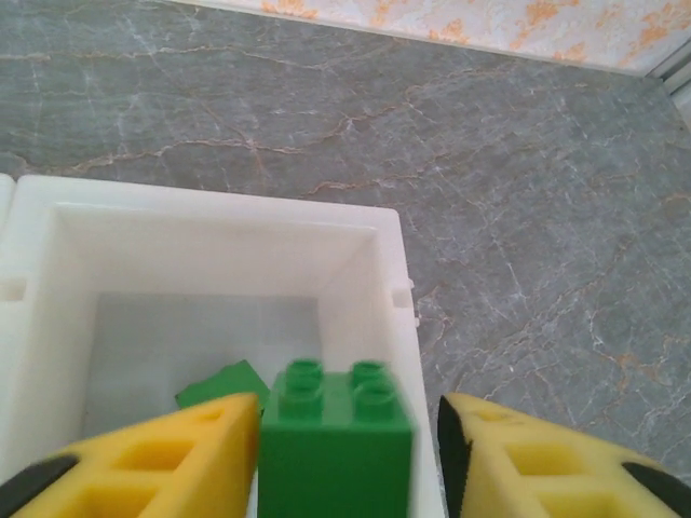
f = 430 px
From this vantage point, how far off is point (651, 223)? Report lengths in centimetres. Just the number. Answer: 33.3
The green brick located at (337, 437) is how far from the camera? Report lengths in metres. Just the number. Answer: 0.079
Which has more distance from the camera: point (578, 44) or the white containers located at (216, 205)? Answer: point (578, 44)
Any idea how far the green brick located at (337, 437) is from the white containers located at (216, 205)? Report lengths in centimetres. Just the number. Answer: 8.5
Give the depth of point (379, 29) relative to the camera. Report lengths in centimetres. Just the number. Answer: 34.0
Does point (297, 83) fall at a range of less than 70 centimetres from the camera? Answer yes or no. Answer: Yes.
